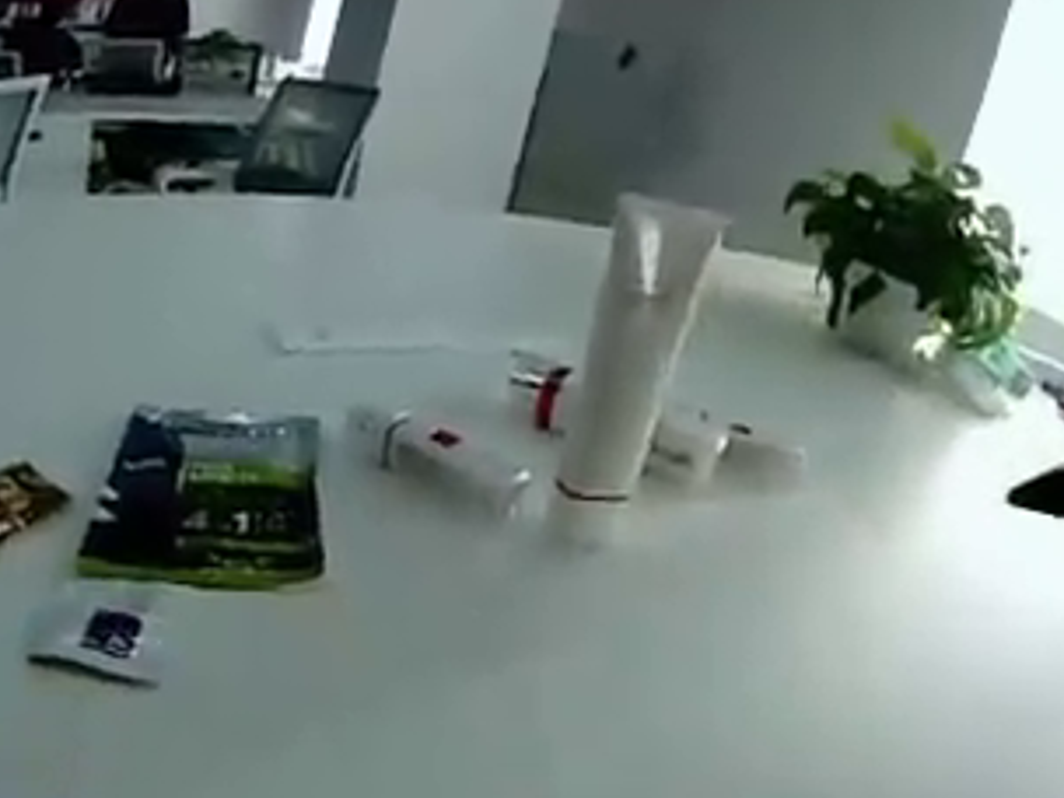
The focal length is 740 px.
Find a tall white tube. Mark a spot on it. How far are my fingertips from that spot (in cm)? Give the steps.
Where the fingertips would meet: at (550, 784), depth: about 12.4 cm
Tall white tube: at (628, 344), depth: about 34.4 cm
Ahead = object depth - fingertip depth = 34.4 - 12.4 = 22.0 cm
Right of the fingertips: about 3.3 cm
Down from the fingertips: about -12.4 cm
Distance = sqrt(ahead^2 + right^2 + down^2) = sqrt(22.0^2 + 3.3^2 + (-12.4)^2) = 25.5 cm
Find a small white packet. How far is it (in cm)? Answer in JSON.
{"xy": [99, 642], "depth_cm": 25.0}
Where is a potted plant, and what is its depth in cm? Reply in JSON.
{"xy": [911, 246], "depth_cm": 94.3}
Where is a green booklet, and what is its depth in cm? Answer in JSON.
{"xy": [204, 498], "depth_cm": 34.5}
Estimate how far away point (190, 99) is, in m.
2.351
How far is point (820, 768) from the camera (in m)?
0.299
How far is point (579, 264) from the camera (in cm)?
100.1
